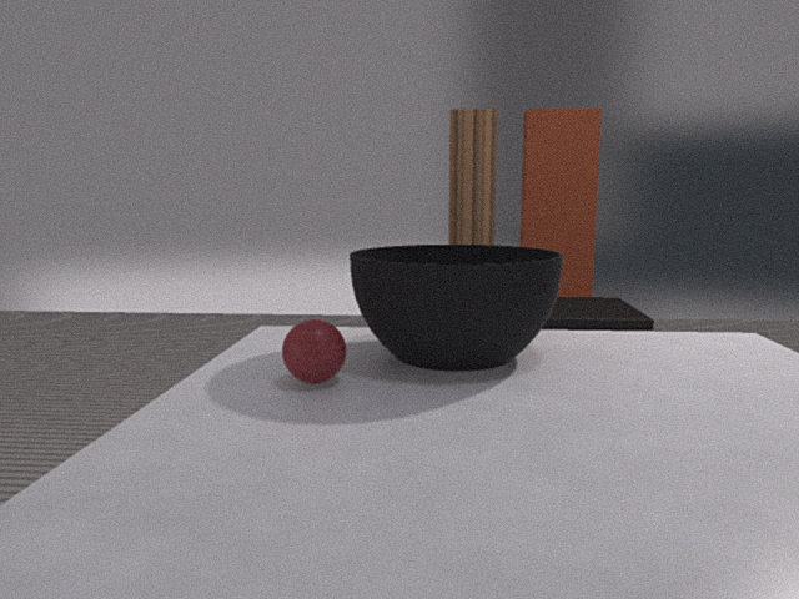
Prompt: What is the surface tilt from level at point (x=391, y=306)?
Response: 77°.

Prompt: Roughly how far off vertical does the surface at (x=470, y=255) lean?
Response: 2°.

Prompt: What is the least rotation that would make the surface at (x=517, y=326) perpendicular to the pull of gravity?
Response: 67°.

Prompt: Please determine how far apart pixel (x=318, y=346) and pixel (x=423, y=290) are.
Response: 11.9 cm.

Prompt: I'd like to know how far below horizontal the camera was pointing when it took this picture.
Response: 10°.

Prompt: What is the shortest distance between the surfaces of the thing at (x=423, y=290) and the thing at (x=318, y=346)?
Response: 4.5 cm.

